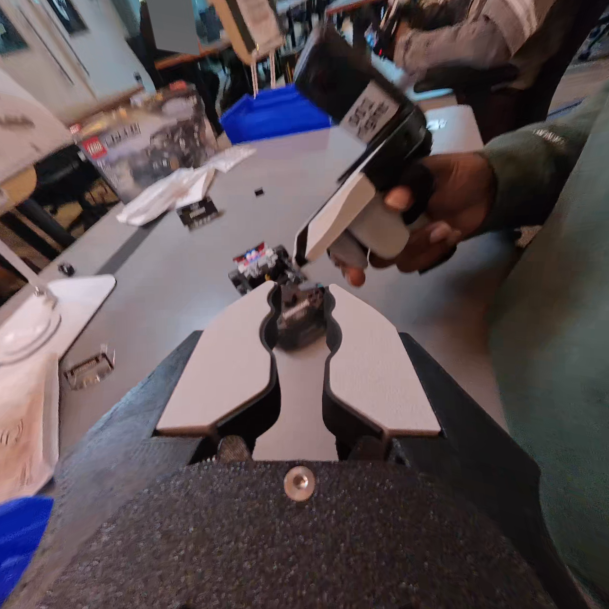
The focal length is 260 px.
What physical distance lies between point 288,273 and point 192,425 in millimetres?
257

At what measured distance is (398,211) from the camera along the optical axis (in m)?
0.161

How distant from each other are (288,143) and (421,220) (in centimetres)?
52.6

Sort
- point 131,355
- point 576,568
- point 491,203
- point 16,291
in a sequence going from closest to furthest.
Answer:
1. point 576,568
2. point 491,203
3. point 131,355
4. point 16,291

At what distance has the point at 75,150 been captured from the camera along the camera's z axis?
5.295ft

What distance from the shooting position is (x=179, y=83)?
565 millimetres

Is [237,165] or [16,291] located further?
[16,291]

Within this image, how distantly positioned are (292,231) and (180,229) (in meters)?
0.225

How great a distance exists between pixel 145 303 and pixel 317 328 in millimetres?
259

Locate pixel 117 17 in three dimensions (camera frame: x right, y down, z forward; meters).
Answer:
(-3.119, -4.794, 4.316)

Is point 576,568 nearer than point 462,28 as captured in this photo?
Yes

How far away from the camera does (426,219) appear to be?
0.685ft

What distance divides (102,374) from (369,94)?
1.256 ft

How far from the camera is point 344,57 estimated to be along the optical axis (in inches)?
7.07

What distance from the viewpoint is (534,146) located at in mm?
215

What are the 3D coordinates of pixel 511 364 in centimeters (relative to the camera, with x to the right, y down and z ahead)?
(15.3, 4.4, 19.1)

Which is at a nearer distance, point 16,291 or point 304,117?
point 304,117

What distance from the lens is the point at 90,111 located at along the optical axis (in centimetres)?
155.1

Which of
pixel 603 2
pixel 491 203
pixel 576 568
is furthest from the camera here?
pixel 603 2

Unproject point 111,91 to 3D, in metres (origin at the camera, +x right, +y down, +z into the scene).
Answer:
(-3.244, -3.583, 4.353)

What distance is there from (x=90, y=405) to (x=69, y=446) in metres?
0.039

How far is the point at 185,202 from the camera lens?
52.6 cm

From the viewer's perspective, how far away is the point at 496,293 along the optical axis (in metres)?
0.233
